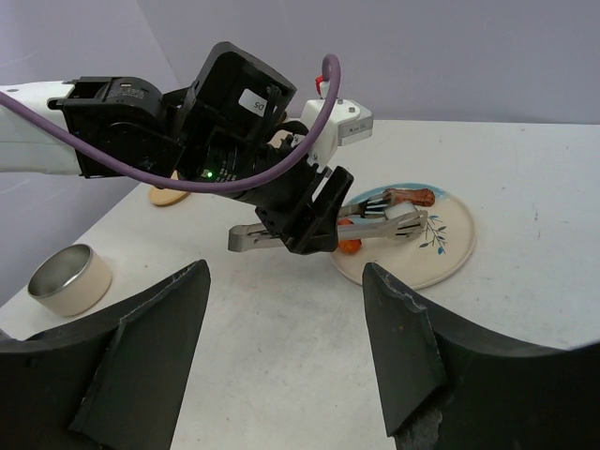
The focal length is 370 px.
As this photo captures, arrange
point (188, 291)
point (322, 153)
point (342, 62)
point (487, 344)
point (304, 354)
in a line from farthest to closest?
point (342, 62), point (304, 354), point (322, 153), point (188, 291), point (487, 344)

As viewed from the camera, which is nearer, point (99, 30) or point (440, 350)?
point (440, 350)

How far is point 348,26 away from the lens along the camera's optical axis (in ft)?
2.229

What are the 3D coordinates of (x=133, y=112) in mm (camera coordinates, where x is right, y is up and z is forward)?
(-118, 83, 259)

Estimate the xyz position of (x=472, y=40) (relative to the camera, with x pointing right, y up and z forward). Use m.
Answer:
(0.281, 0.311, 0.595)

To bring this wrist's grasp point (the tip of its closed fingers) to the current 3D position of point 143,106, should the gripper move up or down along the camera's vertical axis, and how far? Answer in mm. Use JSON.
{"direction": "up", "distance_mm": 106}

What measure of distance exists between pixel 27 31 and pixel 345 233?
73.3 cm

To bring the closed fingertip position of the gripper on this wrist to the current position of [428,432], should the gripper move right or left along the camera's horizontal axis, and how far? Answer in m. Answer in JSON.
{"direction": "right", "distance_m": 0.034}

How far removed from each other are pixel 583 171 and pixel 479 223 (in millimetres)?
175

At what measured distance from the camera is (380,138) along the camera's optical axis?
73.1 centimetres

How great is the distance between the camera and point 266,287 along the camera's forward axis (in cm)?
54.0

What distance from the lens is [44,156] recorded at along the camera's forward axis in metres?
0.263

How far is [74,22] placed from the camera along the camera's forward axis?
0.762 meters

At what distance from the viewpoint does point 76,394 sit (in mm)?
63

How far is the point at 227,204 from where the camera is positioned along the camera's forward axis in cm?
72.0

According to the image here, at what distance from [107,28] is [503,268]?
92.5 cm

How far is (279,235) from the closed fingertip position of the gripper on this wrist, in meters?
0.235

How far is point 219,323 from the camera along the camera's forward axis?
51.7 cm

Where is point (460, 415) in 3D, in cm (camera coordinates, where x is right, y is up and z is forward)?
(2.8, -3.2, 6.3)

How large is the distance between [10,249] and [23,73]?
35.0cm

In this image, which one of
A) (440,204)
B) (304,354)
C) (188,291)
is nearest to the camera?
(188,291)

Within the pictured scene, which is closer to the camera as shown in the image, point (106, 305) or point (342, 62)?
point (106, 305)

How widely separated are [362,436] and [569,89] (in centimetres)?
60.2

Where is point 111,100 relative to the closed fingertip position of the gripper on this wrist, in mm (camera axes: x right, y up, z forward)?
(-126, 107, 105)

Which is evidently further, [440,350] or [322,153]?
[322,153]

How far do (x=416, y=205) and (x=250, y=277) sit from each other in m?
0.276

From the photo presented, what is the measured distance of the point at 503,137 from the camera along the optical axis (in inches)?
24.54
